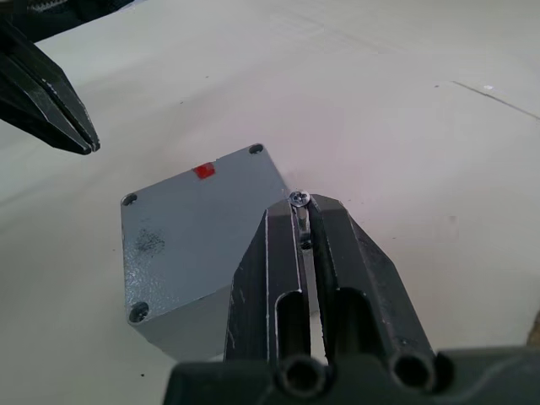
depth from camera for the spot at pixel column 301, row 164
Around 228 millimeters

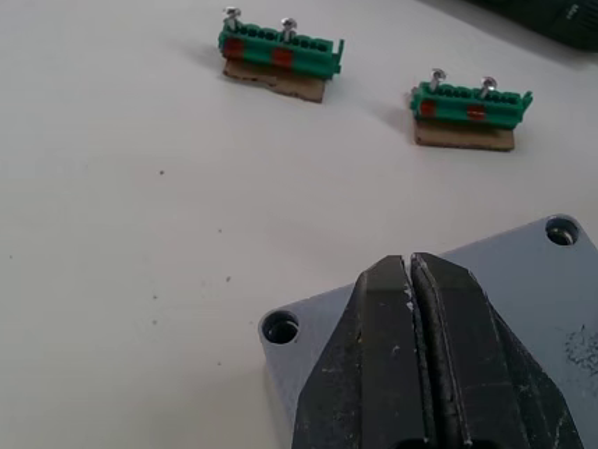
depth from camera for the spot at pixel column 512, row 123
Around 216 millimeters

